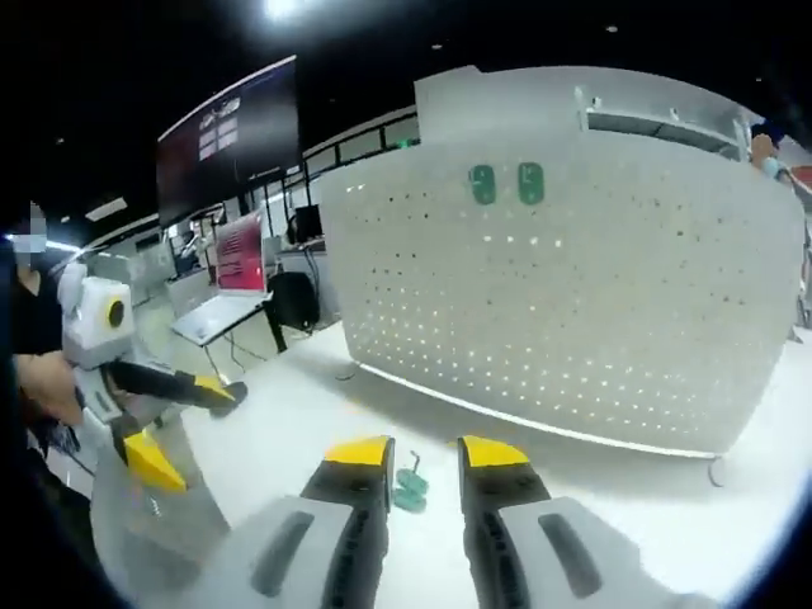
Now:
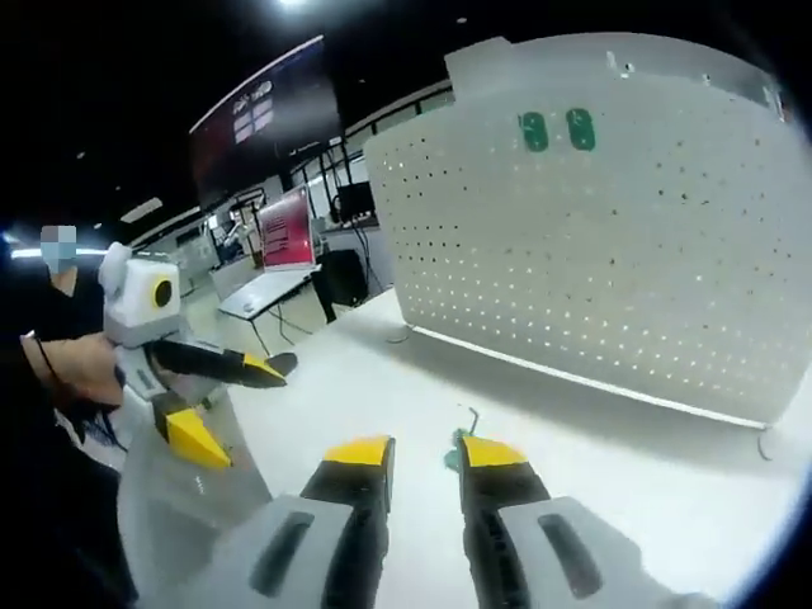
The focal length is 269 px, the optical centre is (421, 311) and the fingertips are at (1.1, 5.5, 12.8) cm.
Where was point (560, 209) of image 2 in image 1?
[505, 259]
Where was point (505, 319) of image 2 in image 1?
[447, 363]
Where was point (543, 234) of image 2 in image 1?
[488, 281]
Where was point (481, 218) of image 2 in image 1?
[427, 264]
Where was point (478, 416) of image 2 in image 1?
[419, 459]
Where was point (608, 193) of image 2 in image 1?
[554, 245]
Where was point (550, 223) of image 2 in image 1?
[495, 272]
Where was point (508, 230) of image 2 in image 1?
[453, 275]
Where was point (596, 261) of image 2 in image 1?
[539, 310]
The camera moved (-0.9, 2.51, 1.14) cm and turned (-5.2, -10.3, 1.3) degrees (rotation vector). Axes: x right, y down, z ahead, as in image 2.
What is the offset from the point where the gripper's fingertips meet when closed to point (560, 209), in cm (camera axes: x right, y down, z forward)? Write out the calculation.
Match in image 1: (505, 259)
Lens distortion: too large to triangulate
Estimated depth ≈ 24.3 cm
Right of the camera ≈ 14.7 cm
Down from the camera ≈ -10.8 cm
Offset = (right, down, depth) - fingertips = (14.7, -10.8, 24.3) - (1.1, 5.5, 12.8) = (13.6, -16.3, 11.5) cm
If I closed now, would that point be between the fingertips? no
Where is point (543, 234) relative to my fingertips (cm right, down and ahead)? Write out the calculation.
Match in image 1: (488, 281)
Lens distortion: too large to triangulate
Estimated depth ≈ 27.1 cm
Right of the camera ≈ 13.7 cm
Down from the camera ≈ -8.7 cm
Offset = (right, down, depth) - fingertips = (13.7, -8.7, 27.1) - (1.1, 5.5, 12.8) = (12.6, -14.2, 14.3) cm
If I closed now, would that point be between the fingertips? no
